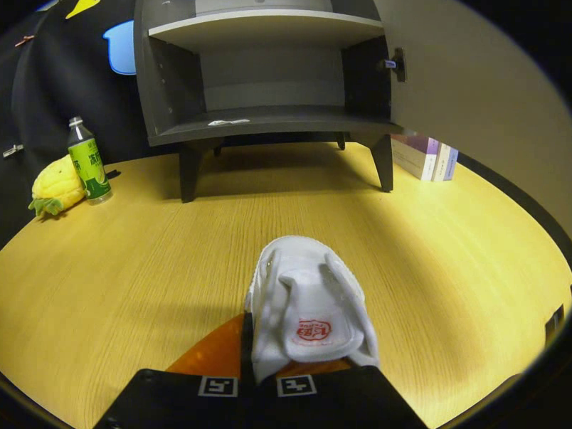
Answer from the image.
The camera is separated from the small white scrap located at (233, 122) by 30 cm.
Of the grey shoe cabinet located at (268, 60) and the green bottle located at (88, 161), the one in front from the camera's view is the green bottle.
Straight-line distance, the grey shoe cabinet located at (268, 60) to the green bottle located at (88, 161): 48 cm.
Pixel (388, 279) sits 21 cm from the camera.
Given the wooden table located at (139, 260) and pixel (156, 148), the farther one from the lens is pixel (156, 148).
